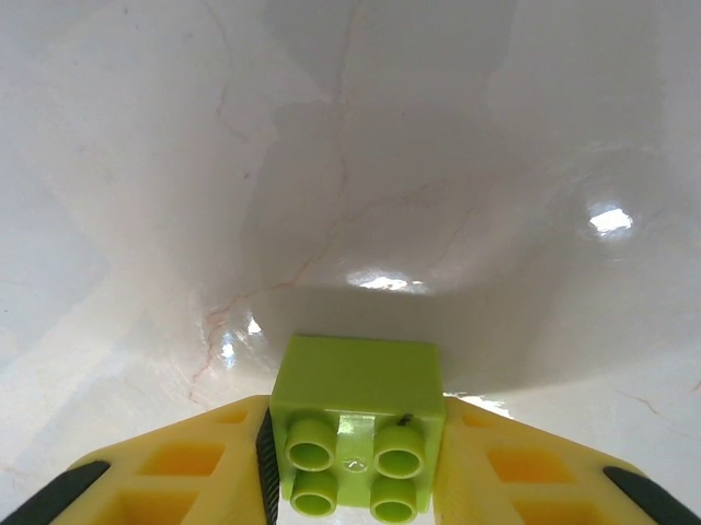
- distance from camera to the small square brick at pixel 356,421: 3.0 inches
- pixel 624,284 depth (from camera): 3.1 inches
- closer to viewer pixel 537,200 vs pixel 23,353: pixel 537,200
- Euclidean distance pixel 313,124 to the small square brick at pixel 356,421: 2.0 inches
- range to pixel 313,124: 2.7 inches
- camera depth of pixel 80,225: 3.3 inches
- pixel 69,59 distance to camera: 2.7 inches
